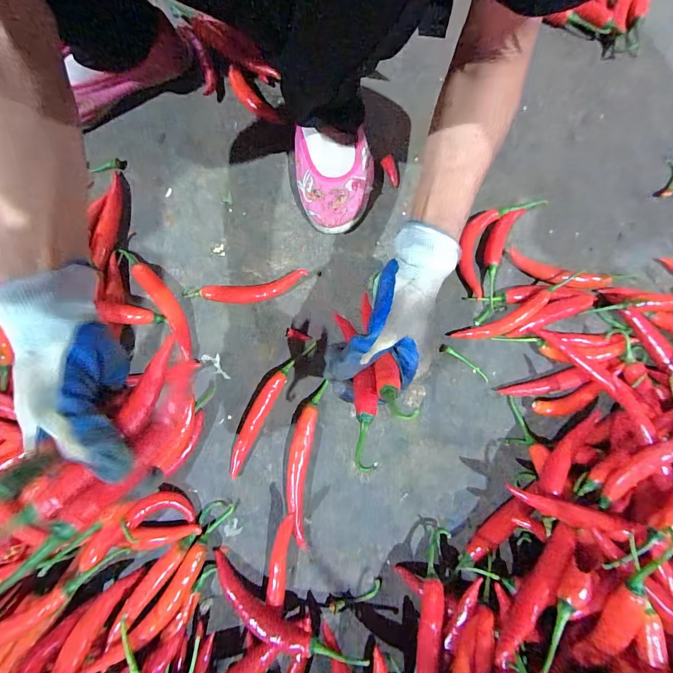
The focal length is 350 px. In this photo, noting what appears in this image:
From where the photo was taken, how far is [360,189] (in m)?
0.424

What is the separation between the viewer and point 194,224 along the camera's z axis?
1.460 feet

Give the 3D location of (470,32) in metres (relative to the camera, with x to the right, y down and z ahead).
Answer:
(0.115, -0.263, 0.310)

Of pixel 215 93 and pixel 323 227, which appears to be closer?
pixel 323 227

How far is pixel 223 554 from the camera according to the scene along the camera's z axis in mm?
344

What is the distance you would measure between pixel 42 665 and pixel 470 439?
438mm

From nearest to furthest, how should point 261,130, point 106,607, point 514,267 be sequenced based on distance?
1. point 106,607
2. point 514,267
3. point 261,130

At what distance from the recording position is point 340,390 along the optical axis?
29.8cm

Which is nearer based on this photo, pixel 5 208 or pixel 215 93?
pixel 5 208

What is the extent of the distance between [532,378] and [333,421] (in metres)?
0.236

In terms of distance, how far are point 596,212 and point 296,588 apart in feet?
1.901

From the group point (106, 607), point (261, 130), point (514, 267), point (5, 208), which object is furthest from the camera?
point (261, 130)

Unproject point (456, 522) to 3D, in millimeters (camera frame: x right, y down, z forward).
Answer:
(126, 197, 361)

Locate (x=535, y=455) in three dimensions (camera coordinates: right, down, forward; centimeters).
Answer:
(20.9, 12.6, 36.3)

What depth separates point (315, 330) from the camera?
409 millimetres

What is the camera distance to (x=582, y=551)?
29.5 centimetres

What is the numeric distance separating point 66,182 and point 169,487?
0.956 feet

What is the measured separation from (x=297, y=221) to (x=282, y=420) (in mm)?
249

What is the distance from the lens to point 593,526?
290 millimetres

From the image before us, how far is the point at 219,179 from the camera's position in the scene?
0.462 meters

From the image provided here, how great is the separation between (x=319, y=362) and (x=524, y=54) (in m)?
0.330

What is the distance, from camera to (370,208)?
1.469ft
